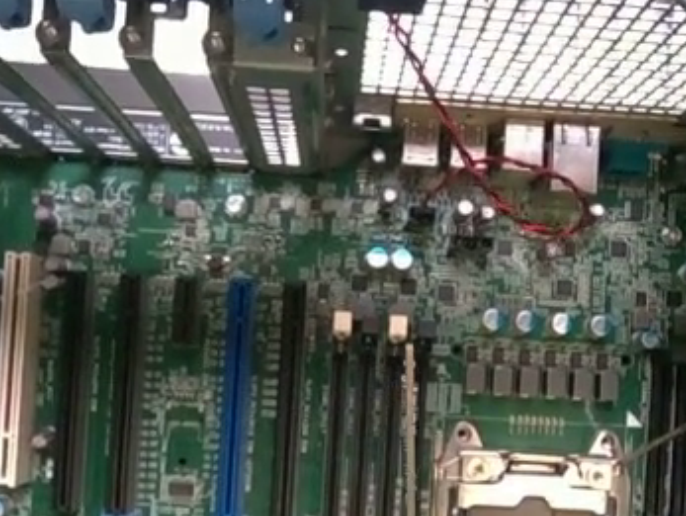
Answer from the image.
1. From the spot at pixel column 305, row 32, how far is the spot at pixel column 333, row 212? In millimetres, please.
About 114 mm
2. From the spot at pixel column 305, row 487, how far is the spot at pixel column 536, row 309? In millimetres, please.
About 113 mm
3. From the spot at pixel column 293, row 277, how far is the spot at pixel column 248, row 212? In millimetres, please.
About 31 mm
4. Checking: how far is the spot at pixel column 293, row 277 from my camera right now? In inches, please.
About 11.9 in
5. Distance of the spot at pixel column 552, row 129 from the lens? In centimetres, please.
About 28.2 cm
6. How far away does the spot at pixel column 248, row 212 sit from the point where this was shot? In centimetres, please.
About 30.6 cm
